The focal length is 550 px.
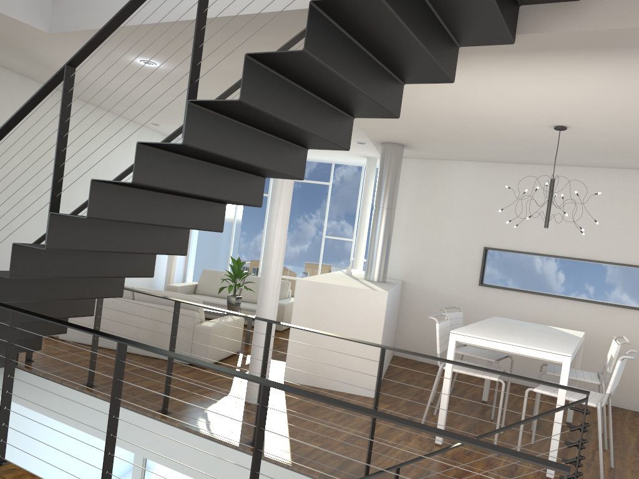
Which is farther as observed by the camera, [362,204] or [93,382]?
[362,204]

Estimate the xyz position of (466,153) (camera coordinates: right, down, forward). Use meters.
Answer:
(1.43, -0.98, 5.39)

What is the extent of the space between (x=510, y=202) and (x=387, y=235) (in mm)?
1355

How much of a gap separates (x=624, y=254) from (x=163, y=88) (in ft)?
15.0

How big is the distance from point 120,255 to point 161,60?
1.89 metres

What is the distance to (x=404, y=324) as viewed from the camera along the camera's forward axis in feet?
20.1

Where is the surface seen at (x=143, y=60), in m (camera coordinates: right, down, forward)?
(-1.38, -1.52, 4.34)

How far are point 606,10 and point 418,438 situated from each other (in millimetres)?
2605

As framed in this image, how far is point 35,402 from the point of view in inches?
154

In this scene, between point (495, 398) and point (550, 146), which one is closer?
point (495, 398)

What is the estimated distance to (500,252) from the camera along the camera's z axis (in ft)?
18.9

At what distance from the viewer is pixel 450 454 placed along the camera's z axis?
11.0 ft

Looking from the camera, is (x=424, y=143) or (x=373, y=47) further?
(x=424, y=143)

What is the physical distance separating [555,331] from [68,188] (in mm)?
5301

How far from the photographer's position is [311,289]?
14.7ft

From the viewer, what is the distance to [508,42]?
7.94 feet

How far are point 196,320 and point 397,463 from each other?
2.21m

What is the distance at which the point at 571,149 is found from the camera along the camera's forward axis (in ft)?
15.2

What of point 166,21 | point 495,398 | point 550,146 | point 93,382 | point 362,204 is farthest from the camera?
point 362,204

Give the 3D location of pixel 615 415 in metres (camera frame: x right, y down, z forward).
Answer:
(2.56, 1.40, 4.79)

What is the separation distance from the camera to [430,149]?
547 centimetres

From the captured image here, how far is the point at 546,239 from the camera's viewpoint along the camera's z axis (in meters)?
5.45

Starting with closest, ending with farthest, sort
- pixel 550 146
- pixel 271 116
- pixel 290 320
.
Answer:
pixel 271 116, pixel 550 146, pixel 290 320
